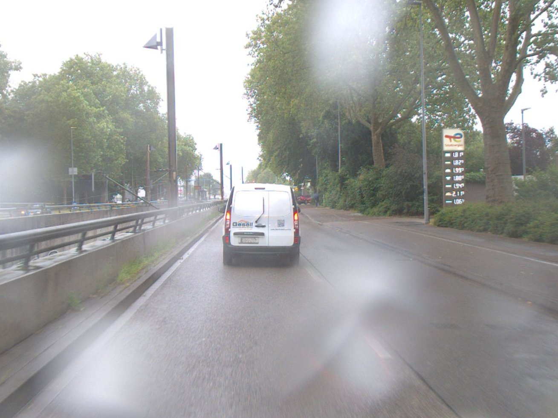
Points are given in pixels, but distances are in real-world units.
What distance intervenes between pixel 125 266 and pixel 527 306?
6400 millimetres

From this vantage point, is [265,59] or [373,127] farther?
[373,127]

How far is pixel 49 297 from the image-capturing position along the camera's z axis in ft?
24.4

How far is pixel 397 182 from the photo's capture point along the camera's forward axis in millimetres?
44722

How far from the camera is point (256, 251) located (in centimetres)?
1454

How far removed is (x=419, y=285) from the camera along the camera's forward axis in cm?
1247

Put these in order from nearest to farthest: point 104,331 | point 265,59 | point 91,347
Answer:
1. point 91,347
2. point 104,331
3. point 265,59

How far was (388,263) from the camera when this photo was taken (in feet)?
54.1

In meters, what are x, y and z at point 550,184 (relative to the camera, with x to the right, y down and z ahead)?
(10.93, -0.92, 27.97)

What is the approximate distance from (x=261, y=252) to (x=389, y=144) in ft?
132

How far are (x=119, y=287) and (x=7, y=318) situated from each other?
459 centimetres

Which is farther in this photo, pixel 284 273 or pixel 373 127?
pixel 373 127

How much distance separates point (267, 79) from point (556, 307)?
3766 cm

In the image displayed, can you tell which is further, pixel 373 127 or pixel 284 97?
pixel 284 97

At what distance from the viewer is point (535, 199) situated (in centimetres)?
2718

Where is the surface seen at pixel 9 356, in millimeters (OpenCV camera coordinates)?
(-2400, 1247, 6109)

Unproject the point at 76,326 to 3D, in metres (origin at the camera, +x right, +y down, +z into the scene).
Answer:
(-2.20, 1.22, 7.46)

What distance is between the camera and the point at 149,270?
1276 cm

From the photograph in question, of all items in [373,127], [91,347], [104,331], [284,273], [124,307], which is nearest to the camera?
[91,347]

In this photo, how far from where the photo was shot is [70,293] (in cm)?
818

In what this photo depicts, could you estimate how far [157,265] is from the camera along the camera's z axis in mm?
13697

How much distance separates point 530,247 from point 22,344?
1500cm

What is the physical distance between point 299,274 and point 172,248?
451cm
